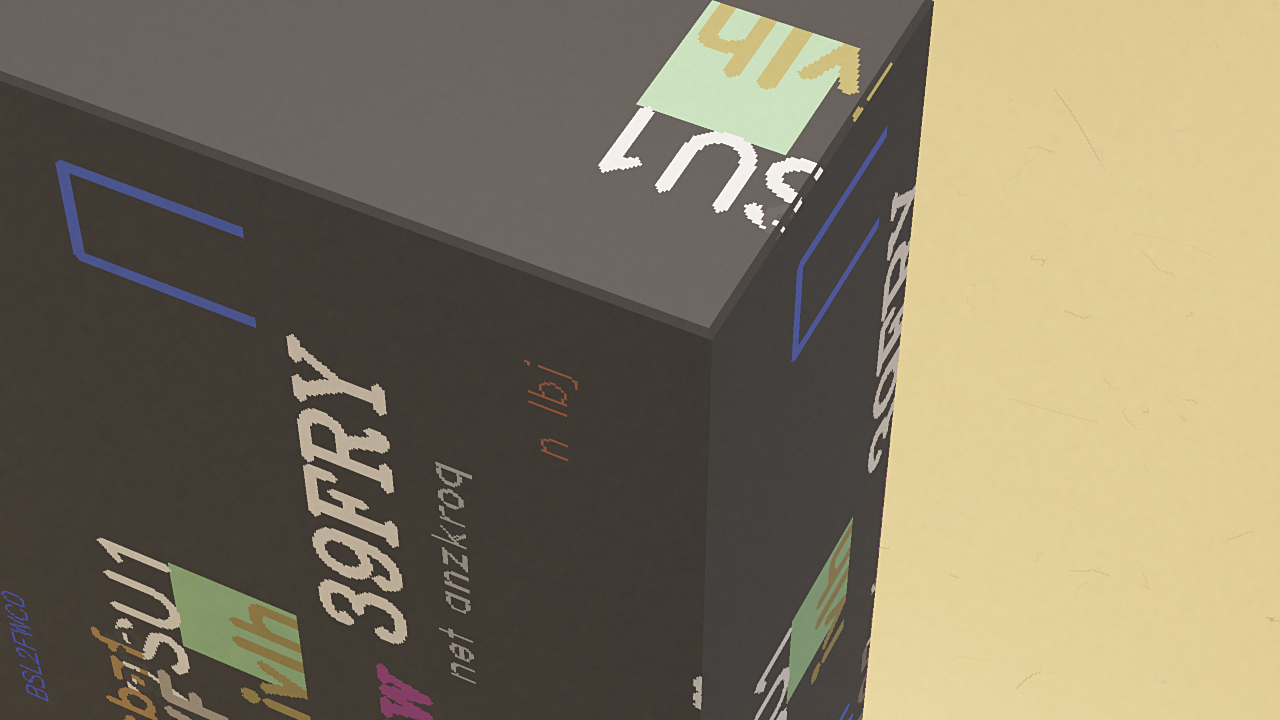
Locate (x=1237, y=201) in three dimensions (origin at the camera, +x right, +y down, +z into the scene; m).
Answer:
(0.130, -0.035, 0.642)

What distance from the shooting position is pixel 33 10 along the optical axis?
35.6 cm

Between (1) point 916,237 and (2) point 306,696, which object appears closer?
(2) point 306,696

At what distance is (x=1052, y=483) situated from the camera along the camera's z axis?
0.588 m

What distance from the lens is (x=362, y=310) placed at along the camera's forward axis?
1.139 feet

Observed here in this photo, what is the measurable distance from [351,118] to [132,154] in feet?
0.087

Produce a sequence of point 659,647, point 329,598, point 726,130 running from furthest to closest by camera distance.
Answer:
1. point 329,598
2. point 659,647
3. point 726,130

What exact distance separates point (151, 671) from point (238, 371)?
8.1cm

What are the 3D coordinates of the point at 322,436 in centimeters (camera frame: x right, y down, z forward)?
(-4.0, 1.0, 36.9)

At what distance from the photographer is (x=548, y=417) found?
345 mm

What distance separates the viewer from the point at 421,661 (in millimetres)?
396

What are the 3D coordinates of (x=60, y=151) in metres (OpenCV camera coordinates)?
(-0.069, -0.025, 0.353)

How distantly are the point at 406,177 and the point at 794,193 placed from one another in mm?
44

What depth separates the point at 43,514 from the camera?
41.6 cm

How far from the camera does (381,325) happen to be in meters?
0.347

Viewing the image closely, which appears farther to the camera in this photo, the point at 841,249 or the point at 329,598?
the point at 329,598

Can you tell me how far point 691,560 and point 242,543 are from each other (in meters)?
0.075

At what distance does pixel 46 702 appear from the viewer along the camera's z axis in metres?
0.455

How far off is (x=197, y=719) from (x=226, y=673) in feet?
0.056

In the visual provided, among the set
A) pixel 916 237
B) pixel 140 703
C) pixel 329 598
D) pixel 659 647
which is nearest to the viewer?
pixel 659 647

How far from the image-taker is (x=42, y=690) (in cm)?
45.3

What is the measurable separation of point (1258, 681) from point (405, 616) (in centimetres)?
22.4

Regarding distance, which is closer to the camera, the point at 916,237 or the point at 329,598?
the point at 329,598
